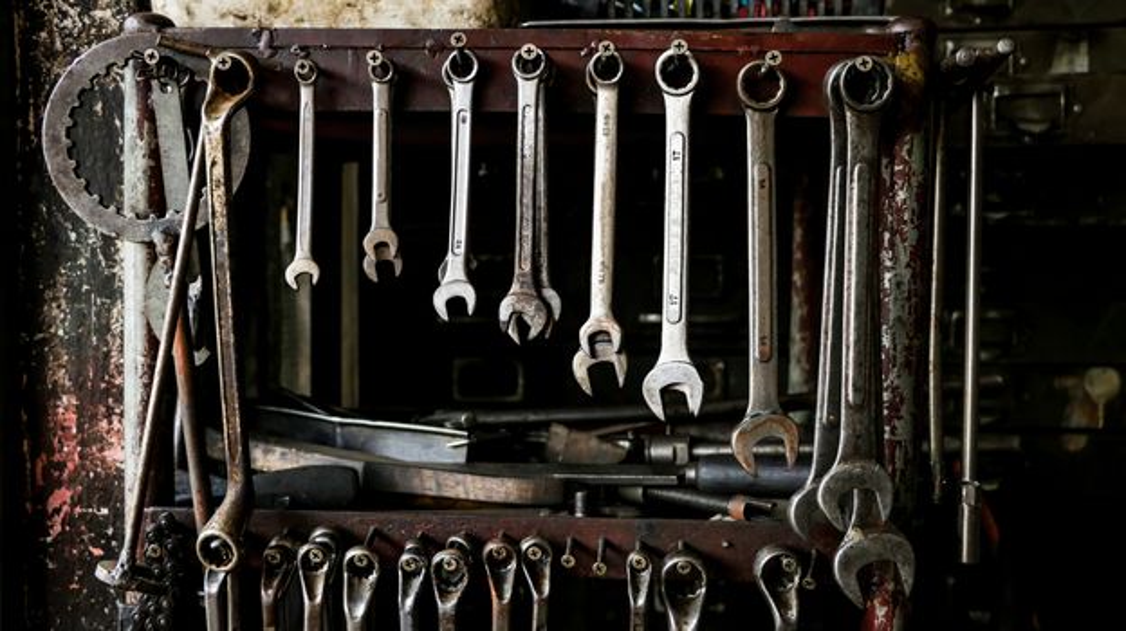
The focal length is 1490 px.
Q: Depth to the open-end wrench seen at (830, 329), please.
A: Roughly 844 mm
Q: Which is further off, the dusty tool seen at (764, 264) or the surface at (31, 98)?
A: The surface at (31, 98)
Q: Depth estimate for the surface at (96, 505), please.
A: Roughly 1060 mm
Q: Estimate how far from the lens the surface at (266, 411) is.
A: Roughly 1025 mm
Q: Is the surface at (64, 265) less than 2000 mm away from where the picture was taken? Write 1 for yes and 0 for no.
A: 1
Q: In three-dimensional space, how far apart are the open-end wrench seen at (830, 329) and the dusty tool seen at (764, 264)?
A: Roughly 53 mm
